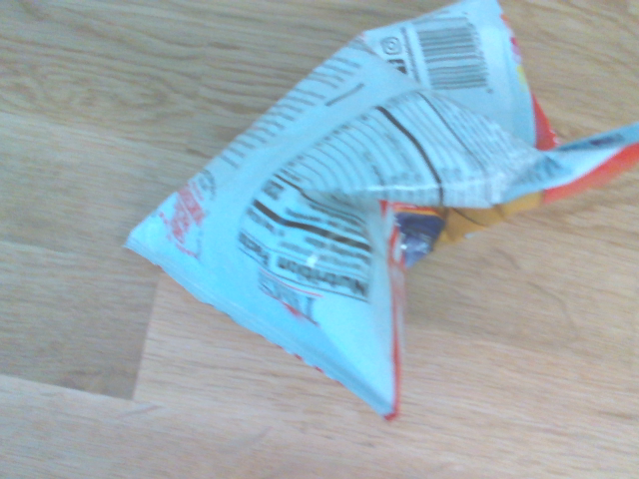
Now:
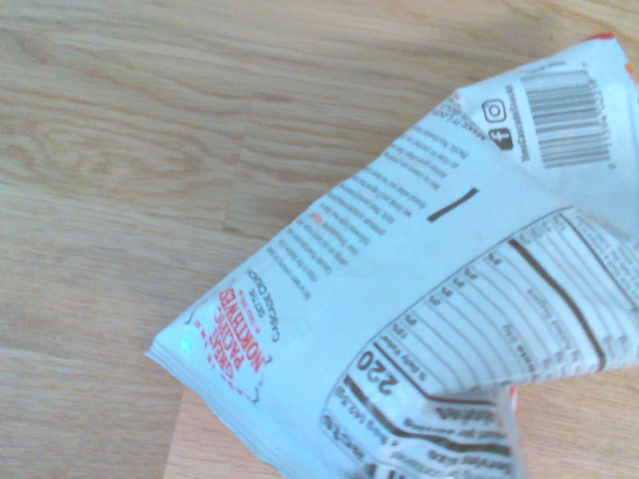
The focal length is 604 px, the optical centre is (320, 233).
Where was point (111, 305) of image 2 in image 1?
[97, 210]
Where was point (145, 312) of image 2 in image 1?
[125, 215]
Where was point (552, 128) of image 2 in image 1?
[438, 59]
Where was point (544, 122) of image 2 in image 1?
[431, 54]
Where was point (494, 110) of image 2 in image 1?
[391, 45]
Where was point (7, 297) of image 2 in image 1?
[14, 204]
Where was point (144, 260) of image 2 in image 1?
[123, 175]
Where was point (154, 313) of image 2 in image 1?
[132, 216]
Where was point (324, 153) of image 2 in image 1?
[267, 90]
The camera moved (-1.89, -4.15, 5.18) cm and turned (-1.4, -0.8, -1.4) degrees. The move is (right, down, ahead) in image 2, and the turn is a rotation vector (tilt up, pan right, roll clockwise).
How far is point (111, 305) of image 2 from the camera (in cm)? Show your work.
Same point in image 1: (97, 210)
Lens distortion: small
Corrected for the turn = (97, 210) rotated by (1.4, 0.8, 1.4) degrees = (107, 190)
Parallax in y = 190 - 305 = -115 px
Pixels from centre = 190 - 233 = -43 px
Depth = (focal length * move down - pixels from centre * move ahead) / parallax = (604 * (-4.15) - (-43) * 5.18) / (-115) = (-2506.6 - (-222.74)) / (-115) = -2283.86 / (-115) = 19.9 cm
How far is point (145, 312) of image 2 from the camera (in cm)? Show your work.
Same point in image 1: (125, 215)
Lens distortion: small
Corrected for the turn = (125, 215) rotated by (1.4, 0.8, 1.4) degrees = (135, 196)
Parallax in y = 196 - 312 = -116 px
Pixels from centre = 196 - 233 = -37 px
Depth = (focal length * move down - pixels from centre * move ahead) / parallax = (604 * (-4.15) - (-37) * 5.18) / (-116) = (-2506.6 - (-191.66)) / (-116) = -2314.94 / (-116) = 20.0 cm
